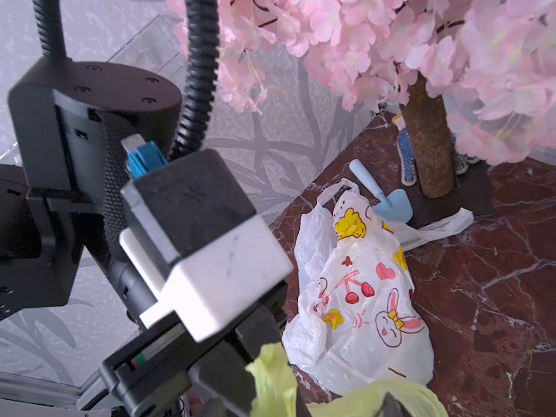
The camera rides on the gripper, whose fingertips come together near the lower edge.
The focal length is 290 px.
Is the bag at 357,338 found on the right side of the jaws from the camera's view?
Yes

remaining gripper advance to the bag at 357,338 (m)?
0.265

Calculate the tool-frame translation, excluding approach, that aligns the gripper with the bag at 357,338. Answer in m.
right: 0.081; down: 0.220

